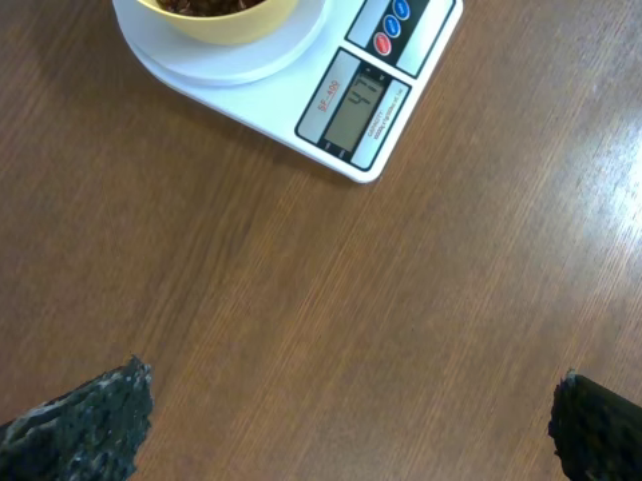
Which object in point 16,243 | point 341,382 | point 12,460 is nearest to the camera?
point 12,460

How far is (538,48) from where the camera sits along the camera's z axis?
30.3cm

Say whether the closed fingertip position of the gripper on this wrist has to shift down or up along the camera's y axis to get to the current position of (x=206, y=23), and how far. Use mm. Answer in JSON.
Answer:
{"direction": "up", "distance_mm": 148}

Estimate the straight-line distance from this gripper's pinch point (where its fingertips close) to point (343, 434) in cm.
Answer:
21.1

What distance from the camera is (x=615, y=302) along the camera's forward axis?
280 millimetres

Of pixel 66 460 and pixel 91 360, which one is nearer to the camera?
pixel 66 460

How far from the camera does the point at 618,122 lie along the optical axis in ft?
0.963

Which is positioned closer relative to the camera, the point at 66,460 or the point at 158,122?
the point at 66,460

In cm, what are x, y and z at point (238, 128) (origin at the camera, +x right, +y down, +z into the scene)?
(-5.7, -7.8, 31.1)

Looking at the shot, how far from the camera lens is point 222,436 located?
0.288 metres

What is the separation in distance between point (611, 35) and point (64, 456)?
1.281ft

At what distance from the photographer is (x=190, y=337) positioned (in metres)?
0.297

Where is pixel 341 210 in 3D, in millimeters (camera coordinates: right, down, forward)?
(15, -21, 300)

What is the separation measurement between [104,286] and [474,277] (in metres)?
0.250

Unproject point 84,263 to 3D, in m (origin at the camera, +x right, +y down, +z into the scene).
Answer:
(-0.159, 0.016, 0.307)

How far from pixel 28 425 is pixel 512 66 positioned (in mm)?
335

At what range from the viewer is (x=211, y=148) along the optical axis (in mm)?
310

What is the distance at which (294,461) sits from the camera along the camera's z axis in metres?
0.284

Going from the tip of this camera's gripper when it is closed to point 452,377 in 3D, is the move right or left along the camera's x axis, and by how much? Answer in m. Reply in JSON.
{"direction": "right", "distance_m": 0.081}

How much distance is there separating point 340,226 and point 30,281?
21.3 cm

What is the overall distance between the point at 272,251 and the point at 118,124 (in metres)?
0.142

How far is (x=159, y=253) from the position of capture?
30.5 centimetres

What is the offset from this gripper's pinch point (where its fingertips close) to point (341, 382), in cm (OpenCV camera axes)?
(0.7, 6.0, 19.2)

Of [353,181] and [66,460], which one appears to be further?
[353,181]

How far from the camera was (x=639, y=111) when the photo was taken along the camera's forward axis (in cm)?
29.3

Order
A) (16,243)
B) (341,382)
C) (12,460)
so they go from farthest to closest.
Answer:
(16,243), (341,382), (12,460)

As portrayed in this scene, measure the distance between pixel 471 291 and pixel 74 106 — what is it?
30.7 cm
